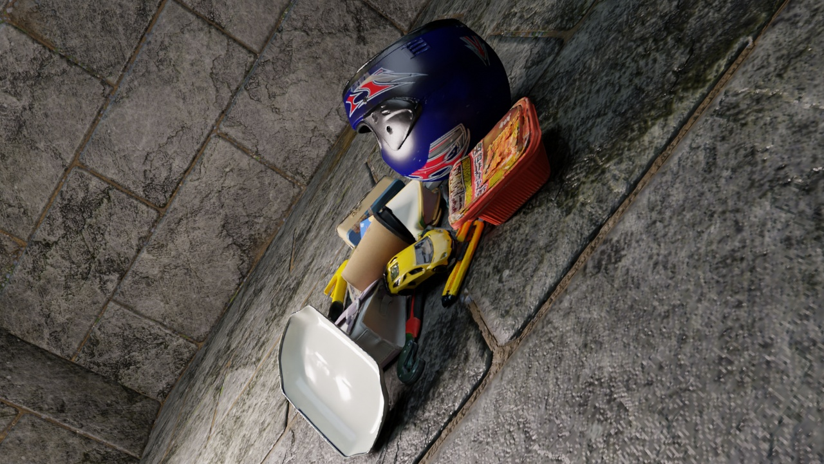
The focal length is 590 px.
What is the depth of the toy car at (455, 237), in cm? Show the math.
Edge pixels: (423, 231), (469, 231)
Real size ≈ 7.7 cm
Size in the image = 469 - 423 = 46 px
Distance = focal length * real size / size in the image = 590 * 7.7 / 46 = 98.8 cm
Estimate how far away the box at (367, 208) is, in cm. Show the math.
Edge pixels: (397, 178), (346, 243)
Real size ≈ 17.6 cm
Size in the image = sqrt((397 - 346)^2 + (243 - 178)^2) = 83 px
Distance = focal length * real size / size in the image = 590 * 17.6 / 83 = 125.1 cm
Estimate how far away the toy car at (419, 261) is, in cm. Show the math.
Edge pixels: (386, 283), (454, 239)
Real size ≈ 12.9 cm
Size in the image = sqrt((454 - 386)^2 + (283 - 239)^2) = 81 px
Distance = focal length * real size / size in the image = 590 * 12.9 / 81 = 94.0 cm
